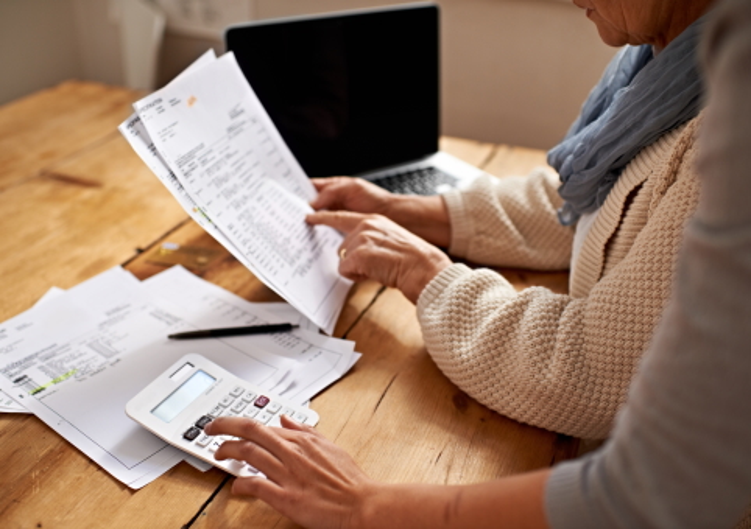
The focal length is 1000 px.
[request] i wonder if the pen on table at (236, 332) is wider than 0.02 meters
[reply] no
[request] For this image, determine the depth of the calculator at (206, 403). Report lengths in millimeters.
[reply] 916 millimeters
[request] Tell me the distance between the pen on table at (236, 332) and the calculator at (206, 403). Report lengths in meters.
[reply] 0.127 meters
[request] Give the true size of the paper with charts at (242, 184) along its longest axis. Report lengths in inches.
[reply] 12.2 inches
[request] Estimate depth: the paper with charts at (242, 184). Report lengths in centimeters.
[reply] 108.6 centimeters
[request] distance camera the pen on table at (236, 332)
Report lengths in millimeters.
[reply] 1028 millimeters
